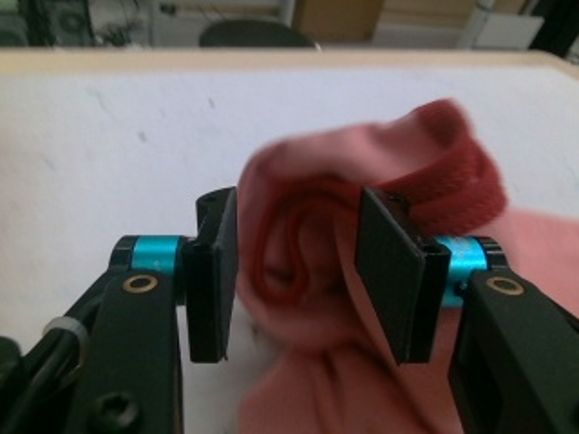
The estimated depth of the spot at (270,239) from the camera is 15.7 cm.
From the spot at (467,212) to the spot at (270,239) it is 7.3 cm.
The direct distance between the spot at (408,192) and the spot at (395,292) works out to 3.9 cm.
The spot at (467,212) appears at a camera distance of 11.4 cm.
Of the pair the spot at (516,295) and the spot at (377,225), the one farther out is the spot at (377,225).
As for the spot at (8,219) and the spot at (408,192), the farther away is the spot at (8,219).
